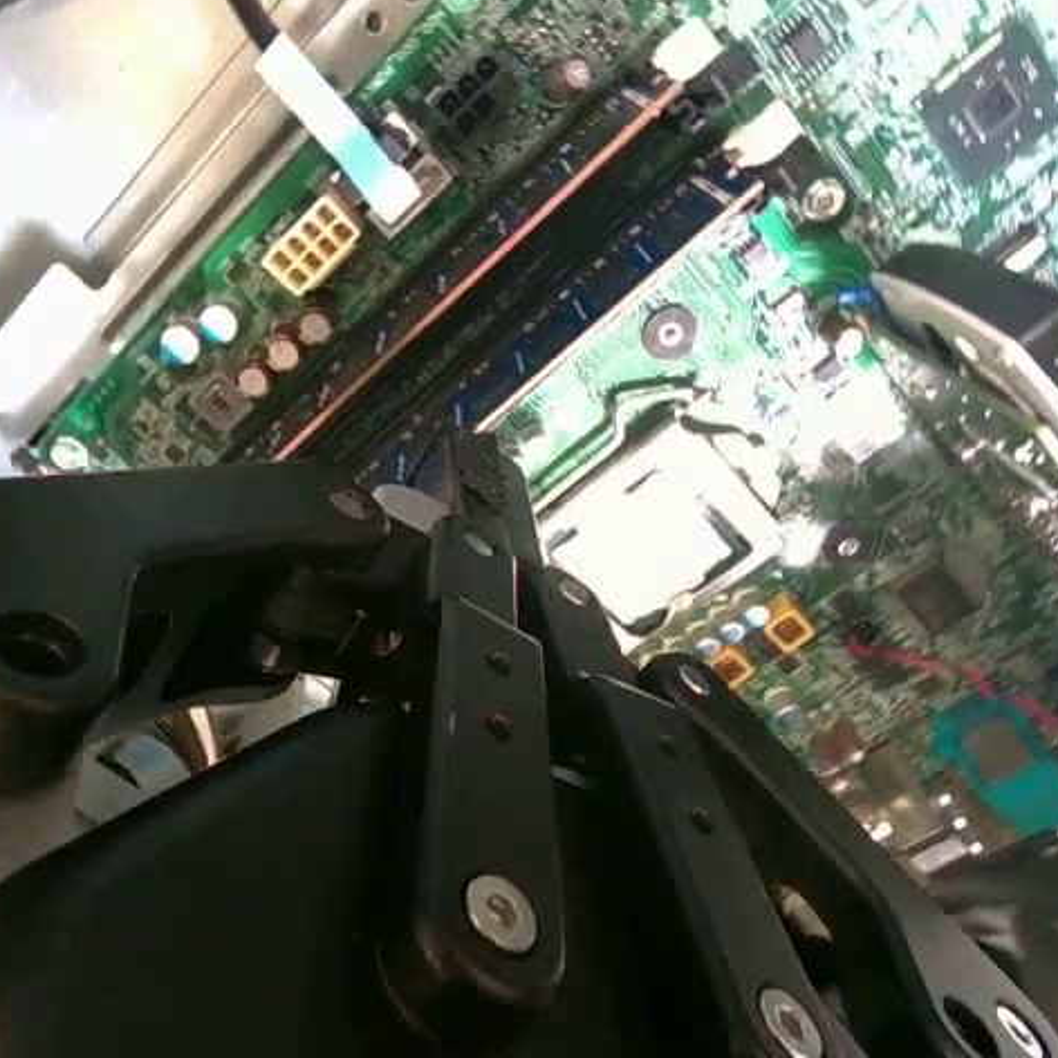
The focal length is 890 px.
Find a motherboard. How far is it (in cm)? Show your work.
Position in the image: (669, 173)
Edge pixels: (48, 425), (1043, 425)
Apparent size = 1043 - 48 = 995 px
Actual size ≈ 19.5 cm
Distance = focal length · actual size / apparent size = 890 · 19.5 / 995 = 17.4 cm
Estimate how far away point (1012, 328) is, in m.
0.127
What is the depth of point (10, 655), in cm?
6.8
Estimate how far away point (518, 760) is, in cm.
7.8
